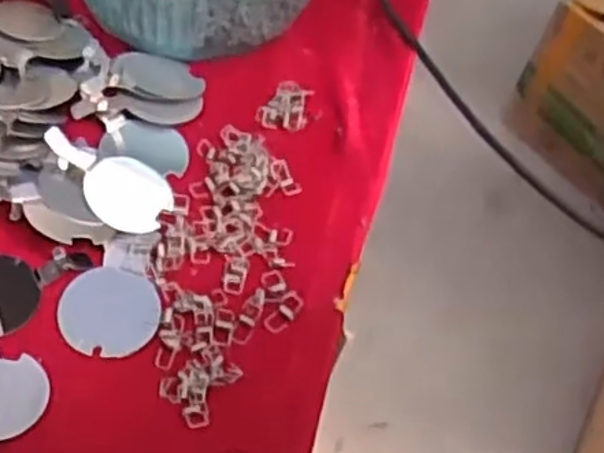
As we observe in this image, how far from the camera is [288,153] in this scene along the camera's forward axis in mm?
530

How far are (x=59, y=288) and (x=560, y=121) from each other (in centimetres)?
118.0

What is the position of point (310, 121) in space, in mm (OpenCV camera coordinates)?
(1, -67, 553)

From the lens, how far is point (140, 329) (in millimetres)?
434

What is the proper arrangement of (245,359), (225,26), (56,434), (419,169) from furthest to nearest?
(419,169), (225,26), (245,359), (56,434)

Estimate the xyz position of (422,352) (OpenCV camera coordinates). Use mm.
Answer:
(182, 206, 1380)

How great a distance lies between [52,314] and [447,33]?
168.5 cm

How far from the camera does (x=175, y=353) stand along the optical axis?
1.408 ft

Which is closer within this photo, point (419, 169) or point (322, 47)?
point (322, 47)

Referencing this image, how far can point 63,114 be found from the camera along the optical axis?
0.512 meters

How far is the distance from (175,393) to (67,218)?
0.122m

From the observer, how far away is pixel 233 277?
46.8cm

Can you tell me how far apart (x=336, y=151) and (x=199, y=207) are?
0.319 feet

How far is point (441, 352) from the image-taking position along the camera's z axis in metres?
1.370

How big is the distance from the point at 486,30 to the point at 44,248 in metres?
1.700

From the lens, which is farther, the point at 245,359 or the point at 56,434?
the point at 245,359

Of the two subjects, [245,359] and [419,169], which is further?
[419,169]

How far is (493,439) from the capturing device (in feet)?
4.149

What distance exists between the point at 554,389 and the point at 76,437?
1.033 meters

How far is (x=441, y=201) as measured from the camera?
143.9cm

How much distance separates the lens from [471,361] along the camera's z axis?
134.1 cm

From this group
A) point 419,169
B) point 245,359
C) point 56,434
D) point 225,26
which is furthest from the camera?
point 419,169

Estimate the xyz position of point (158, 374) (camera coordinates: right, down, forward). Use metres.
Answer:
(-0.076, 0.078, 0.421)
